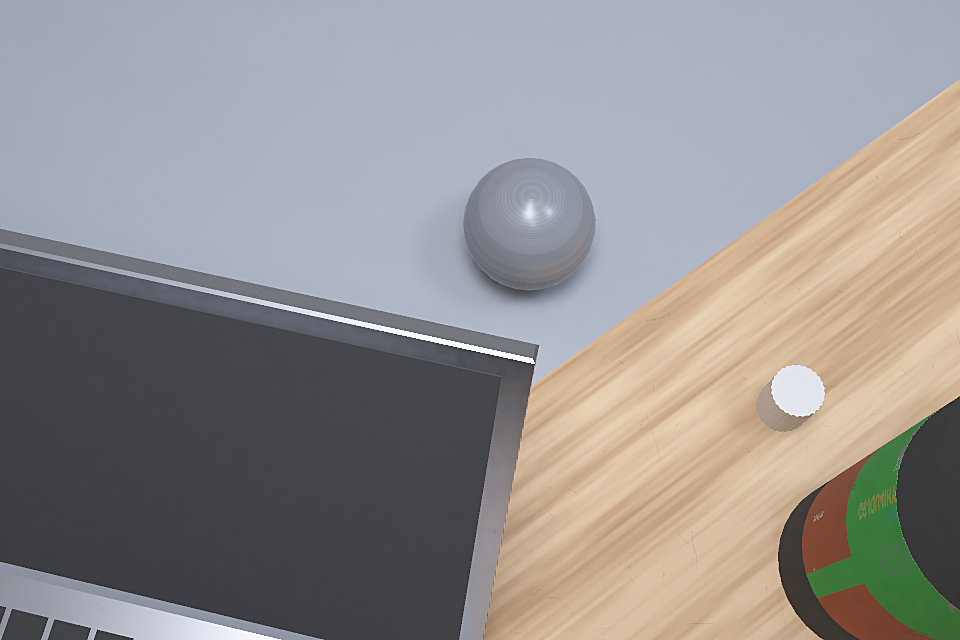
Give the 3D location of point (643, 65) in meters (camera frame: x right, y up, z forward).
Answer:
(0.084, 0.130, 0.570)

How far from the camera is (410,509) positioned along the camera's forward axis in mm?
385

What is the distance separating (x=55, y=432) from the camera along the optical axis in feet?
1.302

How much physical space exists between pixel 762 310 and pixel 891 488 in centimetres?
18.3

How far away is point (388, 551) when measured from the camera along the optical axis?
0.405m

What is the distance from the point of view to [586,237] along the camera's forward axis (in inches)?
19.43

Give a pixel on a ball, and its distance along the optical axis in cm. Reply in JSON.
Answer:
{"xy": [529, 223], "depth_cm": 47.9}

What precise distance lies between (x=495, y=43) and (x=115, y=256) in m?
0.293

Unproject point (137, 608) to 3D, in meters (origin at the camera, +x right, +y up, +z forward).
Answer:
(-0.145, -0.122, 0.473)

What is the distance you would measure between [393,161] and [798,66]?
213mm

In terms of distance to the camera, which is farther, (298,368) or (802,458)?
(802,458)

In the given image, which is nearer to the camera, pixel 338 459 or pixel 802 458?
pixel 338 459

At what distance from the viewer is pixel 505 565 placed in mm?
489

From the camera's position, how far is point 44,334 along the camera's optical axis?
1.182ft

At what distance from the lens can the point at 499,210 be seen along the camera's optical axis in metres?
0.483

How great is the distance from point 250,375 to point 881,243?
1.076 feet

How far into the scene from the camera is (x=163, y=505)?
0.415 metres
